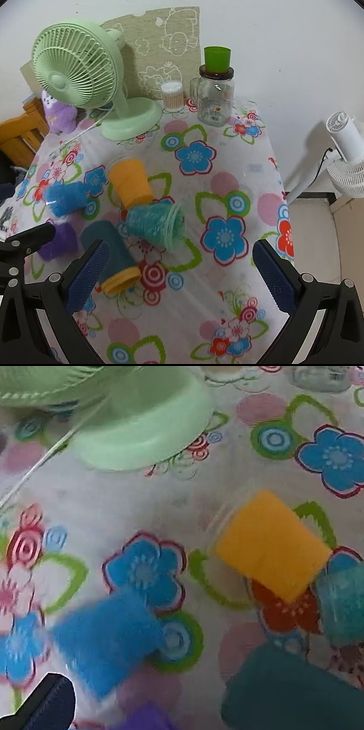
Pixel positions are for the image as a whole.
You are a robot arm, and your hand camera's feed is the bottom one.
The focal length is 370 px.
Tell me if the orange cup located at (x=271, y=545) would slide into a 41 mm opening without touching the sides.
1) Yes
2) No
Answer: 2
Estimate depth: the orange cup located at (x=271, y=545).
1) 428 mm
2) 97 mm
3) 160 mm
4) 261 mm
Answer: 4
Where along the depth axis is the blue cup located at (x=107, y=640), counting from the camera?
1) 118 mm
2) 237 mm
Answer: 2
